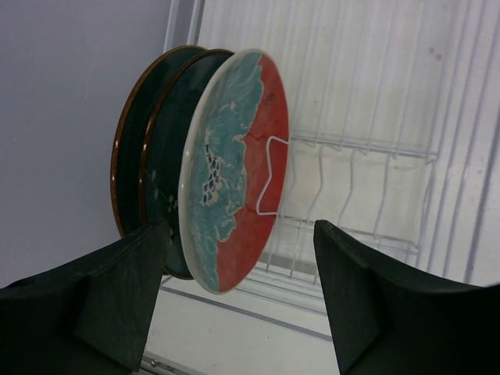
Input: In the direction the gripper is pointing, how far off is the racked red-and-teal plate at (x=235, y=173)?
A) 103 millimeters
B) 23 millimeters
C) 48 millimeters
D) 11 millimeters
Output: A
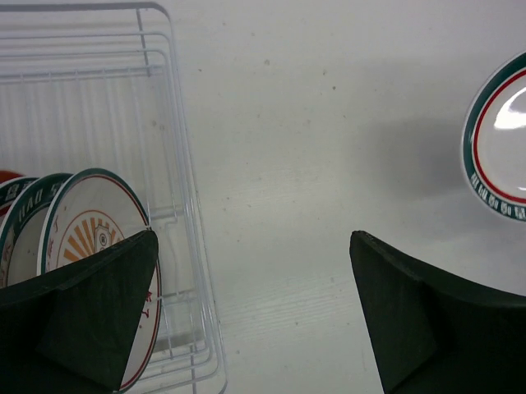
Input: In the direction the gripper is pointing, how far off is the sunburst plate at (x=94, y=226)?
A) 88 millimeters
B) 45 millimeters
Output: A
